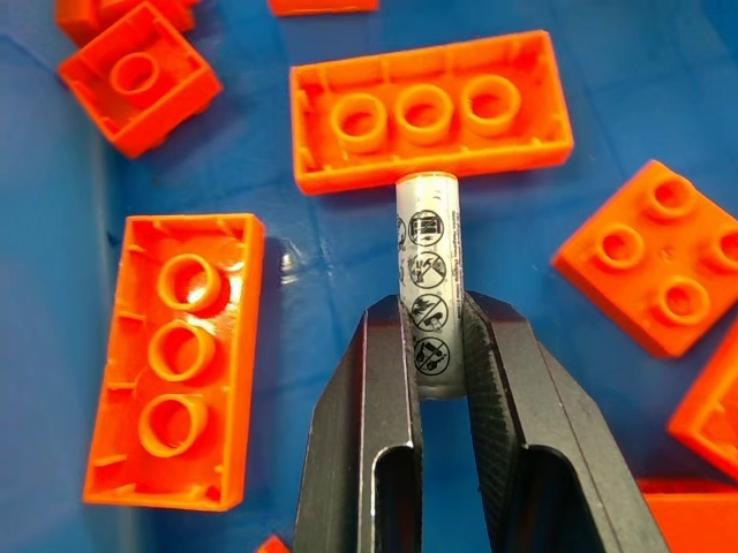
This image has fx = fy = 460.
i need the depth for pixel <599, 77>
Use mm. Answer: Its depth is about 122mm.
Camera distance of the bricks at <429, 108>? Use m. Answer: Close to 0.114m.
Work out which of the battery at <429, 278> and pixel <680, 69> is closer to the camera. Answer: The battery at <429, 278> is nearer.
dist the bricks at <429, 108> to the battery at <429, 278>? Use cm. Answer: They're about 4.7cm apart.
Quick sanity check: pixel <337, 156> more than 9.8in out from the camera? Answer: no
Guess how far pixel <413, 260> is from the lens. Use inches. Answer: Around 3.8in.
